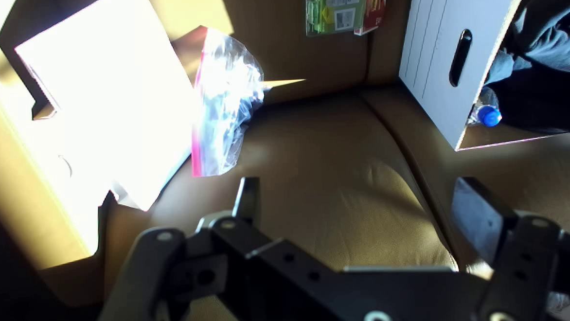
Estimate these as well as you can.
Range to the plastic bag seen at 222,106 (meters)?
The plastic bag seen at 222,106 lies at roughly 0.673 m from the camera.
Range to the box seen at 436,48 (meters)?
The box seen at 436,48 lies at roughly 0.655 m from the camera.
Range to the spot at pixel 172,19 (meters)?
The spot at pixel 172,19 lies at roughly 0.613 m from the camera.
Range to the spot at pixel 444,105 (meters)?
The spot at pixel 444,105 lies at roughly 0.671 m from the camera.
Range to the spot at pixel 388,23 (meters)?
The spot at pixel 388,23 lies at roughly 0.751 m from the camera.
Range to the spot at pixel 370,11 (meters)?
The spot at pixel 370,11 lies at roughly 0.708 m from the camera.
